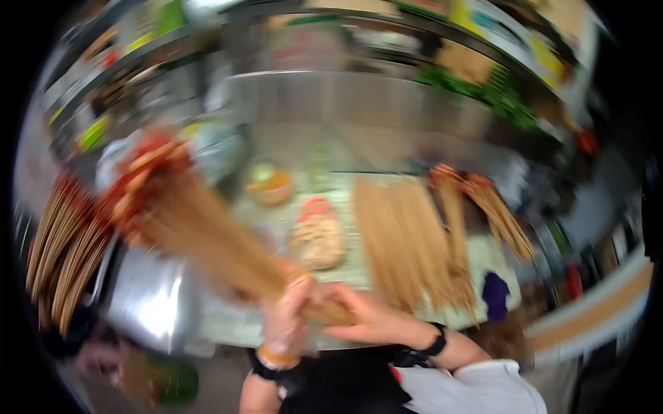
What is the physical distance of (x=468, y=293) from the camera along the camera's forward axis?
45.2 centimetres

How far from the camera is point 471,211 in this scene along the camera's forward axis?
2.060 ft

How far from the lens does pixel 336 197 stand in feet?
2.143

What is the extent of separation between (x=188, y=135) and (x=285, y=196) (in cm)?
33.9

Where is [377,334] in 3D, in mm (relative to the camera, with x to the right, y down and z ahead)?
(61, 172, 244)

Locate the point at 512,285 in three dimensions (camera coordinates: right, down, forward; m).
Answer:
(0.563, 0.243, 0.443)

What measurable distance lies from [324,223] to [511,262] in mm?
635

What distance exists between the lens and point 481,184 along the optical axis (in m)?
0.658

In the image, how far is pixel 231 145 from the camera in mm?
500

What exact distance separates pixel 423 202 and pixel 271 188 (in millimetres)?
466

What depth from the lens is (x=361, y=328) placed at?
247mm

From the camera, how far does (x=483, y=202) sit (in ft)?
2.005

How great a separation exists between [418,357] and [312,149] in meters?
0.595

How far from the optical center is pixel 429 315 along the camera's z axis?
42.8cm

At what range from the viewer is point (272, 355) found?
0.225 meters

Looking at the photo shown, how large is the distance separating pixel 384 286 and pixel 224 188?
476 mm

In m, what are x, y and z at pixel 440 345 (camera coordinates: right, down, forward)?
(0.170, 0.218, 0.247)
